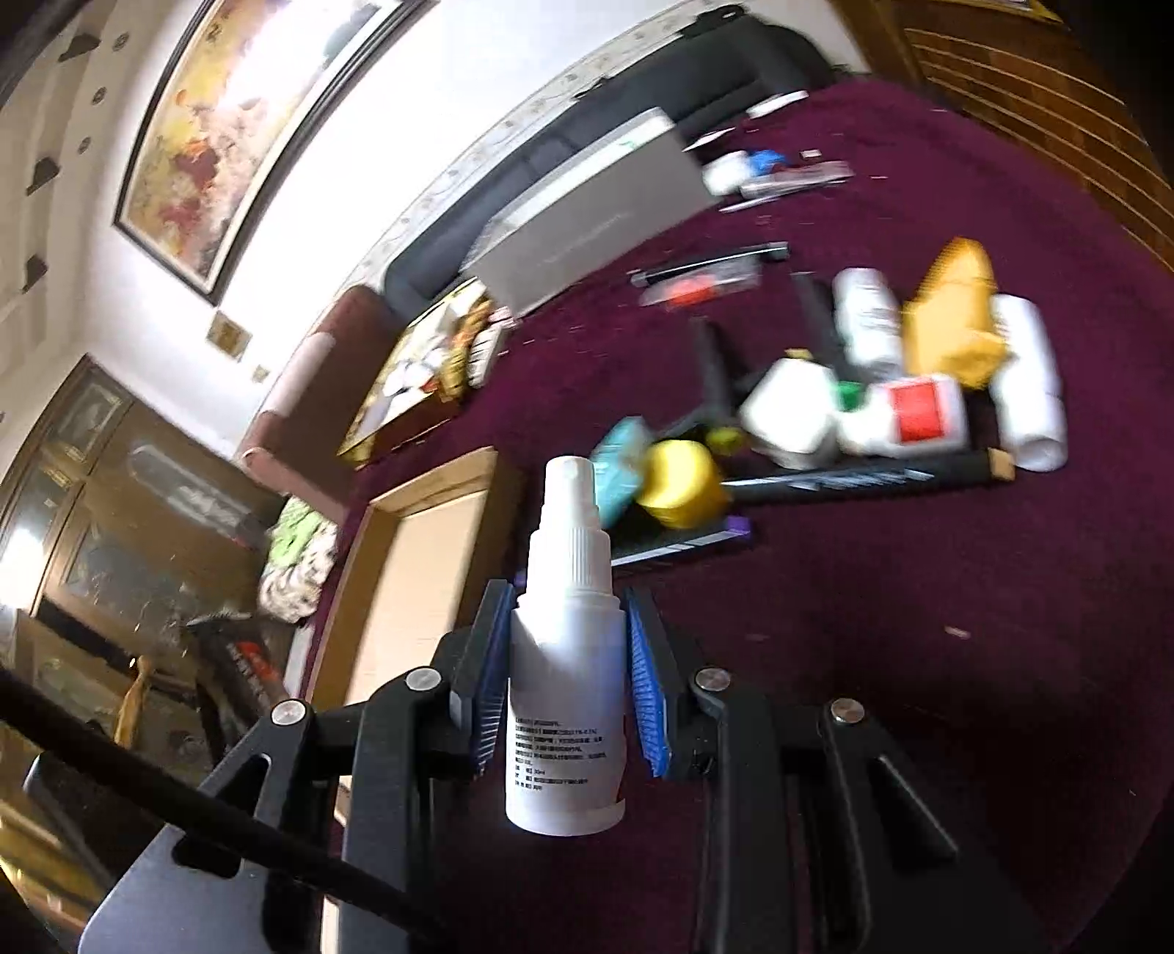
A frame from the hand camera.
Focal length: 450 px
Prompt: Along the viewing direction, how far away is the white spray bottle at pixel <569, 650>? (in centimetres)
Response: 9

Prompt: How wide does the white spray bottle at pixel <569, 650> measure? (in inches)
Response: 1

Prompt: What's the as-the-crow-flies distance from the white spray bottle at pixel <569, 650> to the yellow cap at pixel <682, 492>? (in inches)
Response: 5

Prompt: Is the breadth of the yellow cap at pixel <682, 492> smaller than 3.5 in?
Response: yes

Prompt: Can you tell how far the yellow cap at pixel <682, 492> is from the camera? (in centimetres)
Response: 20

